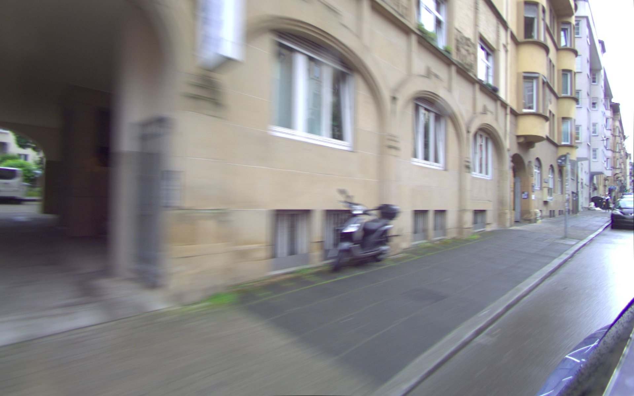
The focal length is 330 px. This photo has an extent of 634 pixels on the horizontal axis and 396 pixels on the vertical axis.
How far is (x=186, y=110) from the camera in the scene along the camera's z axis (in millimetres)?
3993

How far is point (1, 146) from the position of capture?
49.5 meters

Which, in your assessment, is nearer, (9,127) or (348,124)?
(348,124)

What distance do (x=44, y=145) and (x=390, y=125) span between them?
44.2 feet

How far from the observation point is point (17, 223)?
990 centimetres

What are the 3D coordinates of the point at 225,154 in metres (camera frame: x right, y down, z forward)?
(-1.17, -0.52, 4.41)

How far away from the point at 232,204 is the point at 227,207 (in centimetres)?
9

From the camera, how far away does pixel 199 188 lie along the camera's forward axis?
159 inches

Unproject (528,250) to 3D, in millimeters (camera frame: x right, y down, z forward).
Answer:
(5439, 1376, 8264)

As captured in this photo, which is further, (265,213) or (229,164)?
(265,213)

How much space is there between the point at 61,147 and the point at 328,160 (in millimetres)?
8259

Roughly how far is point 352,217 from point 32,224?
33.3 ft

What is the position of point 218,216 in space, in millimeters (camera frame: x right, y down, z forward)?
(-1211, 278, 4208)

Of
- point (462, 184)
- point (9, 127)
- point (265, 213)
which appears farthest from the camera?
point (9, 127)

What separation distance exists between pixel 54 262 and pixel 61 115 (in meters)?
5.73

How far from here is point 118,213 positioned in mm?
5019

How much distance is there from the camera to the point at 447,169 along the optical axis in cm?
958

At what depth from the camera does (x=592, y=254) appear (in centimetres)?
851

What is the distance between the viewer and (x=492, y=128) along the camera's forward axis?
1238 centimetres

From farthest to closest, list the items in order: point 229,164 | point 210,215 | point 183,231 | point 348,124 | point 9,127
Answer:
point 9,127 > point 348,124 > point 229,164 > point 210,215 > point 183,231

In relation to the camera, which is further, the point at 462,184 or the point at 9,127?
the point at 9,127

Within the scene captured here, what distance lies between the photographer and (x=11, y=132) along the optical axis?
12.6 meters

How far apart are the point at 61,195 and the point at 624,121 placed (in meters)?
98.7
